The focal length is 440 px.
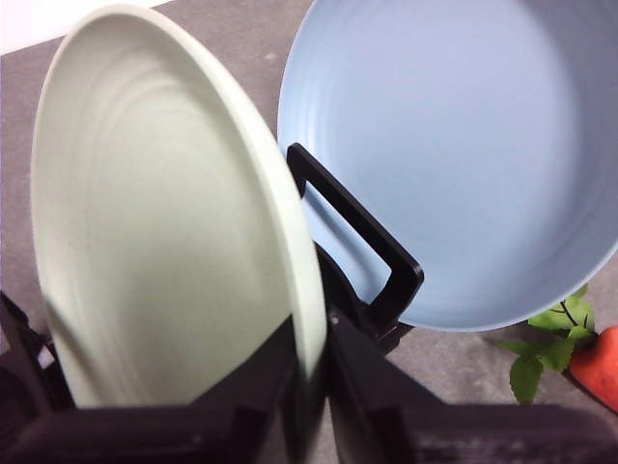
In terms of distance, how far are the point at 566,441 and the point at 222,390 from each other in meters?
0.058

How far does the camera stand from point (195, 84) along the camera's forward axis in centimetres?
13.8

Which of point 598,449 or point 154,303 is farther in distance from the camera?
point 154,303

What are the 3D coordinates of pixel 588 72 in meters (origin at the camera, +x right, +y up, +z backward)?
(0.114, 0.067, -0.185)

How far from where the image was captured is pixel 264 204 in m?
0.133

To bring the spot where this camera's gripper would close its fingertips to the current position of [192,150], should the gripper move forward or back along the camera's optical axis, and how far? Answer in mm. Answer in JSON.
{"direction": "forward", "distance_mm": 20}

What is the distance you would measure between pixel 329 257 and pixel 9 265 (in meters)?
0.220

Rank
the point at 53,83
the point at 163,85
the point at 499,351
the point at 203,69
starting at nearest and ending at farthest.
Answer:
the point at 203,69, the point at 163,85, the point at 53,83, the point at 499,351

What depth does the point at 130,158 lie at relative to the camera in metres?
0.178

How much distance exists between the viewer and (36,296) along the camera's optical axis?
28.8 cm

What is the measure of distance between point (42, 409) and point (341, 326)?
0.201 metres

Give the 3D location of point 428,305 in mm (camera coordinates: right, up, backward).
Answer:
(61, -40, -239)

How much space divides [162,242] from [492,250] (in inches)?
6.20

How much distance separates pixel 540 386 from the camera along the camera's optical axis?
0.882 feet

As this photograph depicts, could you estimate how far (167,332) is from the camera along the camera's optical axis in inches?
7.27

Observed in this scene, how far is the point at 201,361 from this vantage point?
17.1 cm

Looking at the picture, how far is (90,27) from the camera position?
14.7 centimetres

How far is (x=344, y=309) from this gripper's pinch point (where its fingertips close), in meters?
0.123

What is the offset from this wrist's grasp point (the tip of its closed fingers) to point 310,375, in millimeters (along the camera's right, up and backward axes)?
(-1, -6, 33)

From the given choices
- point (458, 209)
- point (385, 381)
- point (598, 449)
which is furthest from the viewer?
point (458, 209)

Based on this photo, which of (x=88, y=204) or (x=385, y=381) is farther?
(x=88, y=204)

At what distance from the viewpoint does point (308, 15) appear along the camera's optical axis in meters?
0.249

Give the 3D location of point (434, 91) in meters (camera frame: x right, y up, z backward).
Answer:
(0.063, 0.075, -0.234)

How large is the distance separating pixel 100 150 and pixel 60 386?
14.0 centimetres

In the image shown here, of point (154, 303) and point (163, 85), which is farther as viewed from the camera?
point (154, 303)

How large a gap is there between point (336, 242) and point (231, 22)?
0.318 m

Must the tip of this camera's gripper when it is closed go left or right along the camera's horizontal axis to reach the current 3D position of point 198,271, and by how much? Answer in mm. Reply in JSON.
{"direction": "left", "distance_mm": 44}
